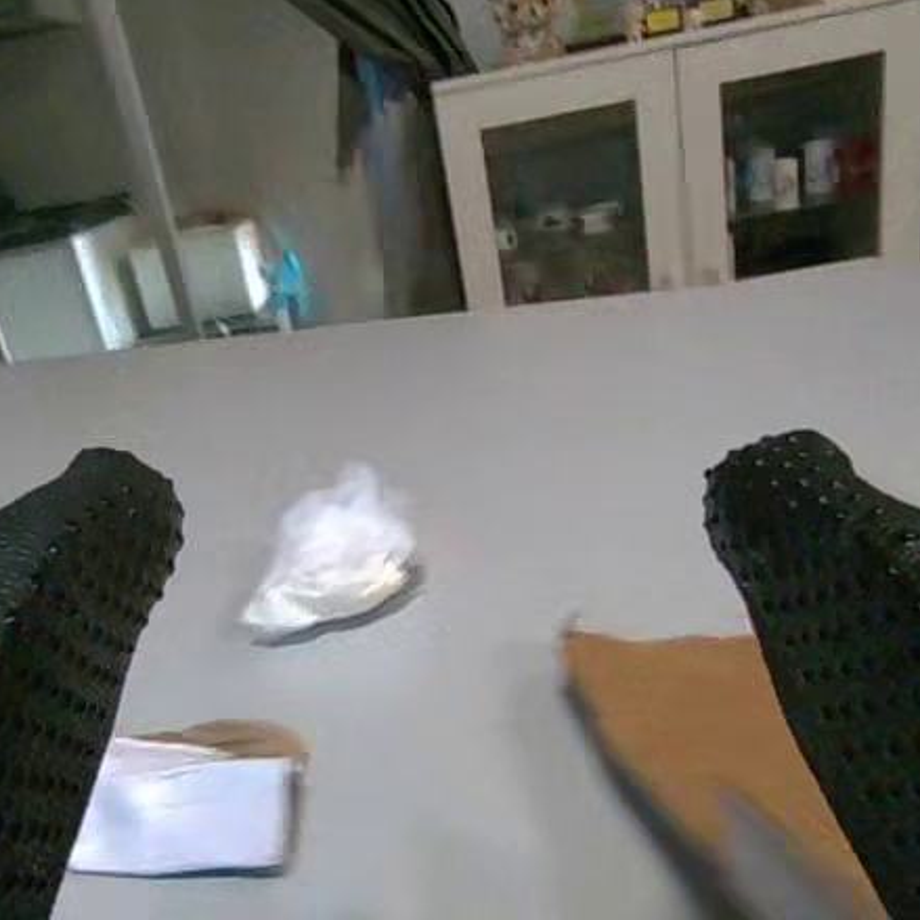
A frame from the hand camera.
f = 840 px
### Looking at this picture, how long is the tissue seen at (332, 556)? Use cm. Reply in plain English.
From one end to the other, the tissue seen at (332, 556) is roughly 6.9cm.

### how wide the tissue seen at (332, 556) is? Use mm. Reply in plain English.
To fit around the tissue seen at (332, 556), the fingers should spread 45mm.

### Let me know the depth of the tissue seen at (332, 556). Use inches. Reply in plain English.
The z-distance from the camera to the tissue seen at (332, 556) is 11.5in.

